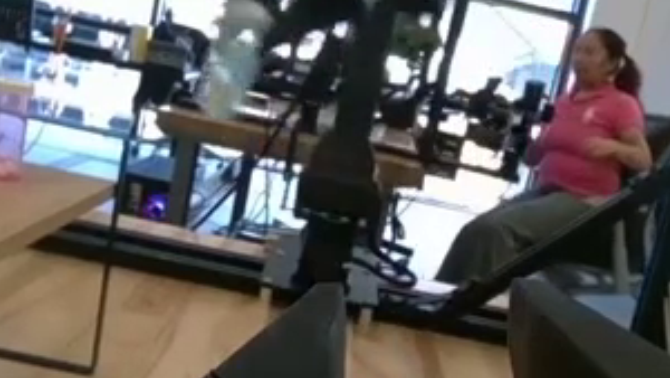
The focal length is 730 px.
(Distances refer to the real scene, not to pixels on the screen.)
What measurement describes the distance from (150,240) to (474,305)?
0.37 metres

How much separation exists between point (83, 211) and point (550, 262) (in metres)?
0.50

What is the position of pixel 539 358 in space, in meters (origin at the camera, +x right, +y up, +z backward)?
(0.026, -0.021, -0.090)

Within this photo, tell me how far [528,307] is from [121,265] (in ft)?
2.42

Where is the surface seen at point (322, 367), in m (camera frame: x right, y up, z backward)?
(-0.001, -0.019, -0.079)

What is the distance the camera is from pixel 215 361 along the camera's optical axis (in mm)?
608

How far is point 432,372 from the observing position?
67.8cm

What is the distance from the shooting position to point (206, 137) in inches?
87.17

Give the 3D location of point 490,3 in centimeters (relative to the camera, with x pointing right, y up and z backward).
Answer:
(89.0, 105.6, -409.9)

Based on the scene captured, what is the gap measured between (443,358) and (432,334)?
0.191 feet

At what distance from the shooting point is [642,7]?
3.96 meters

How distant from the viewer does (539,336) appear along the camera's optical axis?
0.09 metres

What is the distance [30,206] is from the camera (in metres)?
0.42

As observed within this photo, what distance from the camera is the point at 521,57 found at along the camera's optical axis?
162.07 inches

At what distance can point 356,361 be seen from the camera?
2.187 feet

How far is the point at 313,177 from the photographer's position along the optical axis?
0.74 metres
